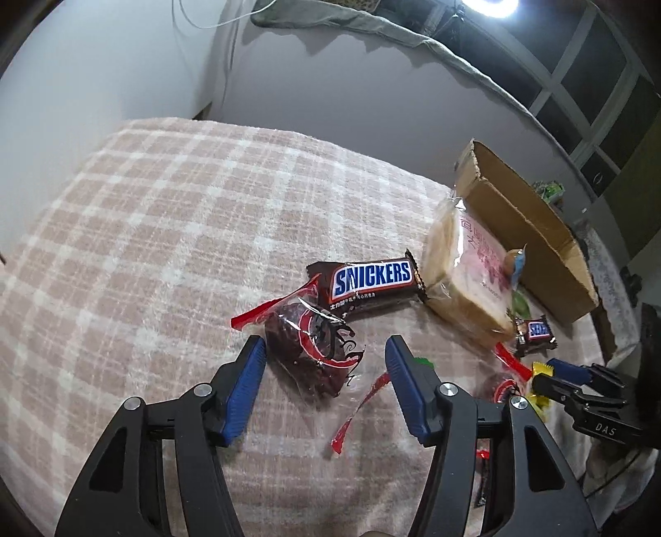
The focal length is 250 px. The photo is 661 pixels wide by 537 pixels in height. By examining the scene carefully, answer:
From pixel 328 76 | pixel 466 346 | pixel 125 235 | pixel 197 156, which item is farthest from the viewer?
pixel 328 76

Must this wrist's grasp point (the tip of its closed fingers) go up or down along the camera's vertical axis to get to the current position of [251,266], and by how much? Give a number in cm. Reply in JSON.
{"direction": "up", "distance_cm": 4.0}

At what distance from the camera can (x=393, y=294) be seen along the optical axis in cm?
15.0

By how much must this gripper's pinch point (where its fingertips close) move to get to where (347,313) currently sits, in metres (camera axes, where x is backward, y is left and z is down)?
(-0.010, -0.012, -0.013)

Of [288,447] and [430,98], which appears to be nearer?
[288,447]

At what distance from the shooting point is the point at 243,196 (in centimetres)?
17.6

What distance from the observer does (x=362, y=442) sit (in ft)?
0.357

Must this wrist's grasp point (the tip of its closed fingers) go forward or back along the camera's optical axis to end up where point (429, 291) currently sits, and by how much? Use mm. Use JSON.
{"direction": "forward", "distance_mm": 29}

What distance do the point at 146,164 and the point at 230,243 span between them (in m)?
0.123

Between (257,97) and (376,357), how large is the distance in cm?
66.5

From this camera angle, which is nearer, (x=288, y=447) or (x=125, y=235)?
(x=288, y=447)

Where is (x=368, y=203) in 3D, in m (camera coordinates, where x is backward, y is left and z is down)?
(-0.214, -0.037, -0.062)

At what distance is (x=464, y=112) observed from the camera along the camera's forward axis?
522mm

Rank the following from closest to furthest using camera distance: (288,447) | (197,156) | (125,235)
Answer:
(288,447)
(125,235)
(197,156)

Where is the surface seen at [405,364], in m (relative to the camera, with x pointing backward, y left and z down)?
(-0.088, -0.030, 0.034)

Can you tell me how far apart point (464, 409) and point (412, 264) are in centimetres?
11.3

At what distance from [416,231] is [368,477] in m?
0.194

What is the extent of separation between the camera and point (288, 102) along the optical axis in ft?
1.768

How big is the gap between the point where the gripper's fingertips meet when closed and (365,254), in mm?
76

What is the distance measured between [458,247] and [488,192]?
0.089 m

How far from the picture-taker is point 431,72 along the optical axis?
0.444m

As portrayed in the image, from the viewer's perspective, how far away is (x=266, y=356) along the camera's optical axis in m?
0.118

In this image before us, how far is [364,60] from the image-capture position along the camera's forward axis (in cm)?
44.0

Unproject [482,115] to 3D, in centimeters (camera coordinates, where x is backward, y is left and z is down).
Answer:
(-51.9, -44.8, -45.5)

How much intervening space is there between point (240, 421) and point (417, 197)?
0.254m

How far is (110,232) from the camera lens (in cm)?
12.5

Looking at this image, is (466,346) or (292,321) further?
(466,346)
